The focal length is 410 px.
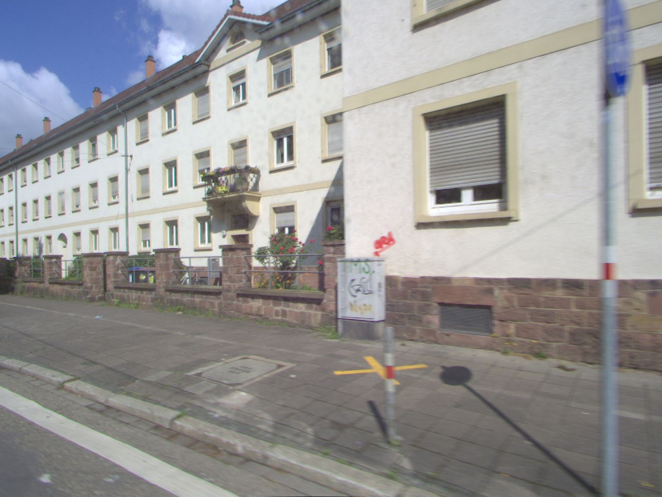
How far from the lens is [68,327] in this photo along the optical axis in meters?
8.51

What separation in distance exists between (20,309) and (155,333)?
23.8 ft

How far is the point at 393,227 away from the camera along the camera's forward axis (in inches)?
266

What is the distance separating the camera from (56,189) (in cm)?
3047

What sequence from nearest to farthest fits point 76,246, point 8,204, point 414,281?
point 414,281, point 76,246, point 8,204

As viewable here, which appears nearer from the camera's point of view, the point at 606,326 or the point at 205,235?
the point at 606,326

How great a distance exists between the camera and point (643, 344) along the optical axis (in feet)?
15.7

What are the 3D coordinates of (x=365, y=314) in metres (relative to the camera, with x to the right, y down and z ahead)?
(0.55, 1.03, 6.57)

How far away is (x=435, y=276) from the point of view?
630 cm

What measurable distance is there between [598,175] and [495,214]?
1235 mm

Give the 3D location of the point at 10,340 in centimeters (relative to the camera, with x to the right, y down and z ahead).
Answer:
(-620, 170, 756)

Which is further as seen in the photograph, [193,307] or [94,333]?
[193,307]

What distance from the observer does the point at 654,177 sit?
4.94 meters

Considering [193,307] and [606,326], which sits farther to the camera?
[193,307]

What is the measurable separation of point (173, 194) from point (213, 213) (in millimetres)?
4371

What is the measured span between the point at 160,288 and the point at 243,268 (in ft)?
10.5

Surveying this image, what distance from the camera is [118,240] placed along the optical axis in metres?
24.8

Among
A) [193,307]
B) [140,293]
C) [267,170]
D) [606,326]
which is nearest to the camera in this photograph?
[606,326]

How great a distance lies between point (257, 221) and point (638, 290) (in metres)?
14.2

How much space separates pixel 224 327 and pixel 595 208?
658cm

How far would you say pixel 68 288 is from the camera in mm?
14426

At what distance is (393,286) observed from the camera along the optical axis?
6676 mm

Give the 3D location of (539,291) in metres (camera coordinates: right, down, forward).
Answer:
(2.73, 0.54, 5.43)
